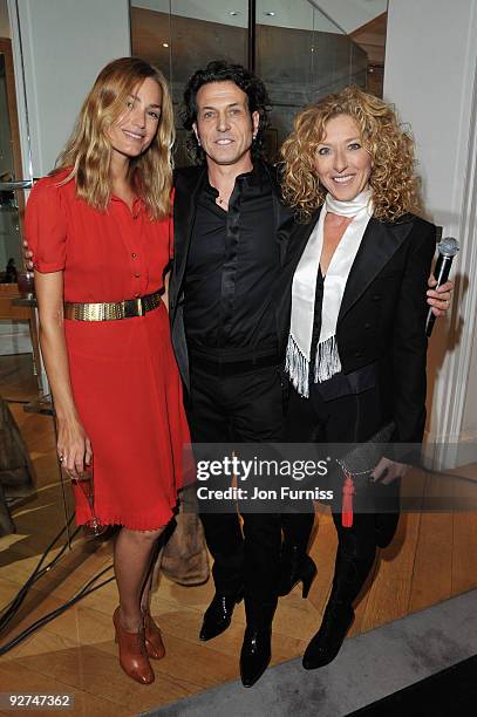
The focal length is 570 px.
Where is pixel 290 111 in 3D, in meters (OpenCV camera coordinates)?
(0.38, -1.84, 4.23)

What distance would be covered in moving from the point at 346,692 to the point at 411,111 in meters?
2.64

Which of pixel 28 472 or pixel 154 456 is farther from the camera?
pixel 28 472

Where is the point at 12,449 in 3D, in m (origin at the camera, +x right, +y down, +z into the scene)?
(-0.80, 0.32, 2.00)

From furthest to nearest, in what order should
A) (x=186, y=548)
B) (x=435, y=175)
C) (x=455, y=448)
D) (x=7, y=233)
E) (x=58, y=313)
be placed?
(x=455, y=448) → (x=435, y=175) → (x=186, y=548) → (x=7, y=233) → (x=58, y=313)

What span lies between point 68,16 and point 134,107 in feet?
1.56

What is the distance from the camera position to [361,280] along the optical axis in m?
1.63

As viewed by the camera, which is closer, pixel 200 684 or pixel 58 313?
pixel 58 313

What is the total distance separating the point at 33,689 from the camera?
1853mm

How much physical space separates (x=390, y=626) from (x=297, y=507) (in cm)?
56

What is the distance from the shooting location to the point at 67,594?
7.57 feet

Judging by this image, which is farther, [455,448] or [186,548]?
[455,448]

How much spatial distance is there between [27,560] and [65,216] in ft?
5.00

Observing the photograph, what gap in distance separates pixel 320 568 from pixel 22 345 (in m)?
1.58

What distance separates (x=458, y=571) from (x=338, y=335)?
1.46 meters

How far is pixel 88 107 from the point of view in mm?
1528

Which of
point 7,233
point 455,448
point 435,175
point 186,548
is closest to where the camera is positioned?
point 7,233

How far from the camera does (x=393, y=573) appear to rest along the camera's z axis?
8.16 feet

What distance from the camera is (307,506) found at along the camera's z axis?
7.13 ft

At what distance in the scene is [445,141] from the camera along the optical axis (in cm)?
285

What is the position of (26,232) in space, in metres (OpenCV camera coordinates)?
(-0.57, -0.34, 1.52)

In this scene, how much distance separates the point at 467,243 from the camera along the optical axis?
2988 mm

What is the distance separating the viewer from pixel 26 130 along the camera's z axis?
1751 millimetres
